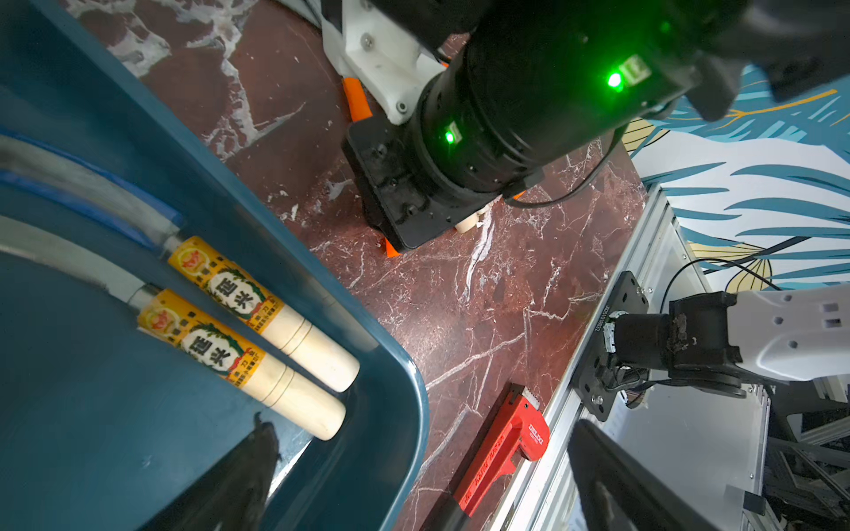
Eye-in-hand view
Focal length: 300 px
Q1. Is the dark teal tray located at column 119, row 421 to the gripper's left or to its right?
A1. left

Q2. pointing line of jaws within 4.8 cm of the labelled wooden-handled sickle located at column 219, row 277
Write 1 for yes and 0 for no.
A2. 0

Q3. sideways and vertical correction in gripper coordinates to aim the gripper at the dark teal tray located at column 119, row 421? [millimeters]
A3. left: 162 mm, down: 53 mm

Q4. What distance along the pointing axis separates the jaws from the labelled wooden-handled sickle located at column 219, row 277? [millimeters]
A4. 88 mm

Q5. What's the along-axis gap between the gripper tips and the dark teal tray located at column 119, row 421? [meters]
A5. 0.043 m

